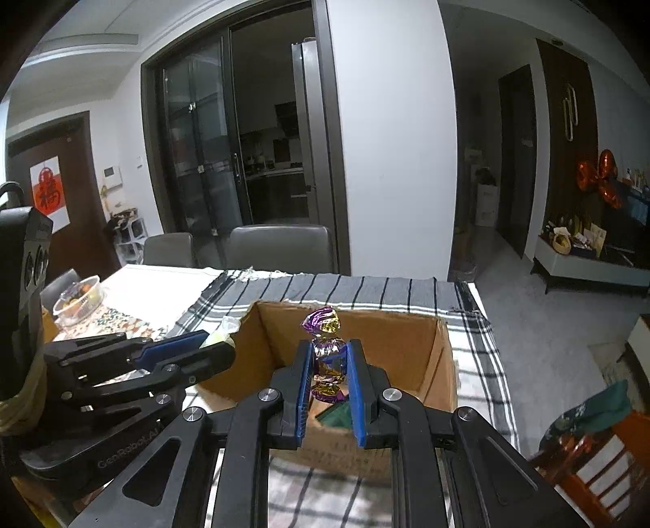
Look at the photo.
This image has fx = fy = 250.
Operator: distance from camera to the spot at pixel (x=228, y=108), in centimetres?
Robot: 124
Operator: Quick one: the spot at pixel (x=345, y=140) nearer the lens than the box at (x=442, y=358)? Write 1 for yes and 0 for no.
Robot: 0
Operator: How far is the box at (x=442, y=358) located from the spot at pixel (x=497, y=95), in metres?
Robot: 3.65
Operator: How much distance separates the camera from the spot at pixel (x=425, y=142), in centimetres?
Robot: 105
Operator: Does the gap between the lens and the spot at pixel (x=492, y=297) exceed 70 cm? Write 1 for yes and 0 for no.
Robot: 1
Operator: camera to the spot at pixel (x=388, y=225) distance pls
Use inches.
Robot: 53
